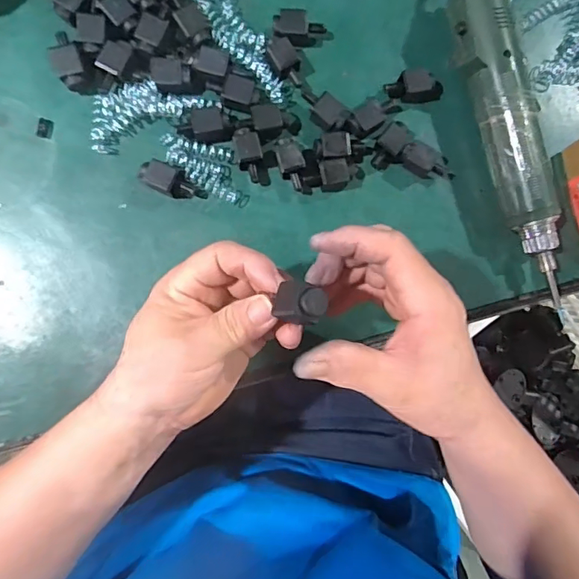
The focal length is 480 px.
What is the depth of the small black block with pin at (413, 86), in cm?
37.0
